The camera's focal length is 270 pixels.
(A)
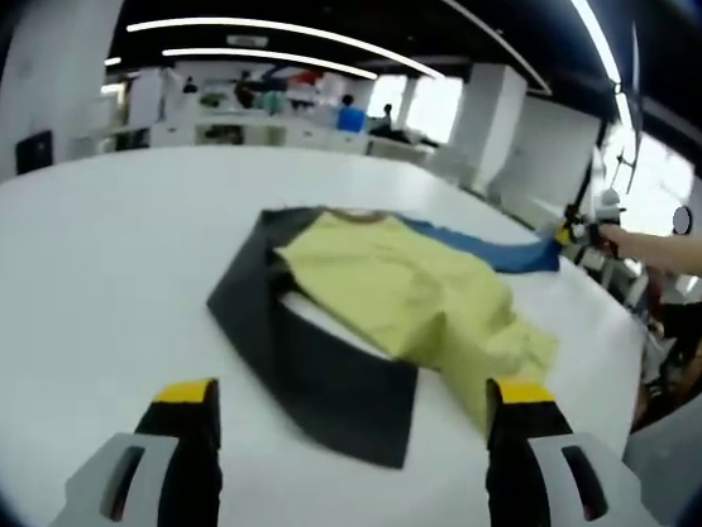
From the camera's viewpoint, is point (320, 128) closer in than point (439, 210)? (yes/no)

no

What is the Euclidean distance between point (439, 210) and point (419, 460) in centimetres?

57.5

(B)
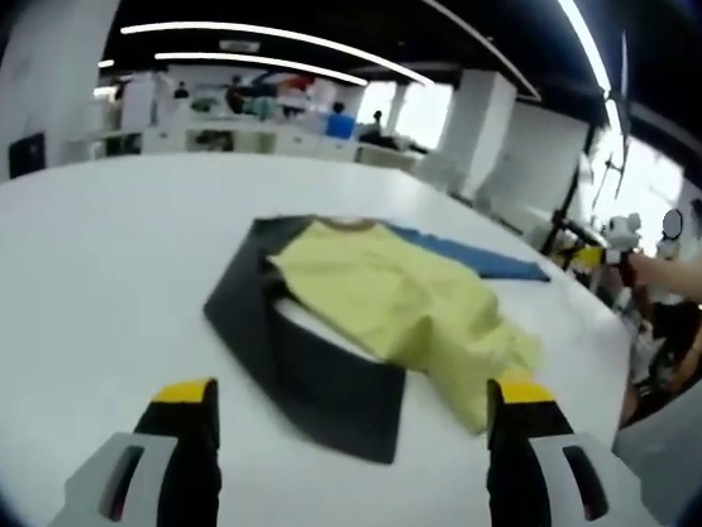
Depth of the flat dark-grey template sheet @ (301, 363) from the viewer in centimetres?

19.9

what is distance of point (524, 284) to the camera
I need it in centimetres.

44.7

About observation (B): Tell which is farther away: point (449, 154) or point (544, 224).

point (449, 154)

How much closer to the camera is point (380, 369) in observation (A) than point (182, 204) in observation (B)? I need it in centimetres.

20.4

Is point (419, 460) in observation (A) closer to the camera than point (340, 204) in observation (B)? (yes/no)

yes

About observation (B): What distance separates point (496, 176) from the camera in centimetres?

421.9

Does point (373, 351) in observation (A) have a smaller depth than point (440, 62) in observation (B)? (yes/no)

yes

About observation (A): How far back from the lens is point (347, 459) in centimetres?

13.2

